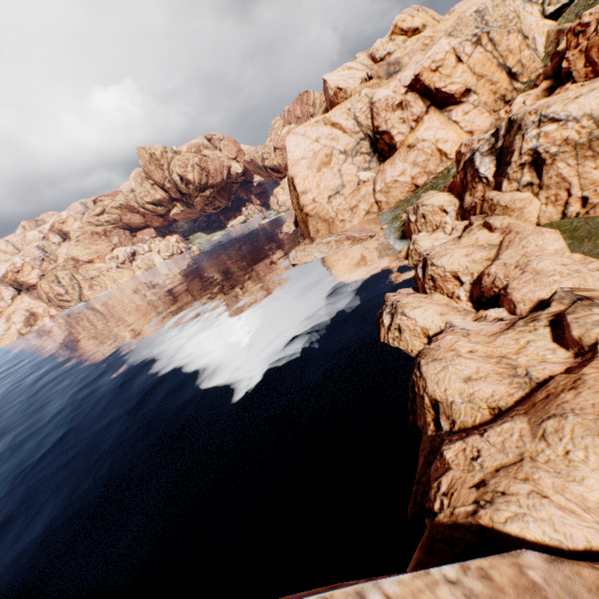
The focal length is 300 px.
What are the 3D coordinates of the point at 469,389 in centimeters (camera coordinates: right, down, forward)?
(584, 310, 1029)

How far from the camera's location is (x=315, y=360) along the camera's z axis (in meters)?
22.0

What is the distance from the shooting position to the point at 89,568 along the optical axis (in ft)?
47.8

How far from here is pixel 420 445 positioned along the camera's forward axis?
1223 cm

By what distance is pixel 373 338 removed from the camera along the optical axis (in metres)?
21.6

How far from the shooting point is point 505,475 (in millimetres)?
6703

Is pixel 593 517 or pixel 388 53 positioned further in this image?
pixel 388 53

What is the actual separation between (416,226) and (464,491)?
28924mm

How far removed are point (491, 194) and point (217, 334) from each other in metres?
29.5

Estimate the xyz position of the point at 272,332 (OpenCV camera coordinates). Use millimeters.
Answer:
(-2583, 3217, 29000)

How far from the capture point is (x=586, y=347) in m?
9.56

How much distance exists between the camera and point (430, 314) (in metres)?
18.5

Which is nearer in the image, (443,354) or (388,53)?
(443,354)

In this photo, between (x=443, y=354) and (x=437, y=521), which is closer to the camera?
(x=437, y=521)

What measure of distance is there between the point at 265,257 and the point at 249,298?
20.1 meters

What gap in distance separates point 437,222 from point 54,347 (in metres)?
79.5

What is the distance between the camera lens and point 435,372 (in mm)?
11547

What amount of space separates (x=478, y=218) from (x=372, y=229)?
23358 mm

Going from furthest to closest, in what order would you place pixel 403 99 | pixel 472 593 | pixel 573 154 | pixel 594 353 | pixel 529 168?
pixel 403 99
pixel 529 168
pixel 573 154
pixel 594 353
pixel 472 593

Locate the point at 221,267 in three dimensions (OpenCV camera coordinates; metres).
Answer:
(-18.30, -7.56, 70.12)

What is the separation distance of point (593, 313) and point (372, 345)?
12.1m

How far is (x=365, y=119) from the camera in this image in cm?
5803

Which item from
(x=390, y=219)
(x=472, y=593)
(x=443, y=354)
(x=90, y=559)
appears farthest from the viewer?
(x=390, y=219)
